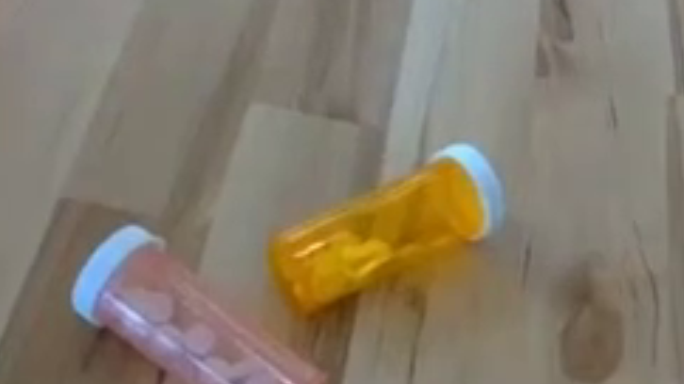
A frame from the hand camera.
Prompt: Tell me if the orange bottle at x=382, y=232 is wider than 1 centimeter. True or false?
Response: True

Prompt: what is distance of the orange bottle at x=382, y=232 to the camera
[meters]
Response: Approx. 0.251 meters

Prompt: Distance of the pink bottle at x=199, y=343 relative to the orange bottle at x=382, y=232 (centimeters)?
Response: Approx. 6.1 centimeters

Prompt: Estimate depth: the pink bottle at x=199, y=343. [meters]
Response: Approx. 0.228 meters

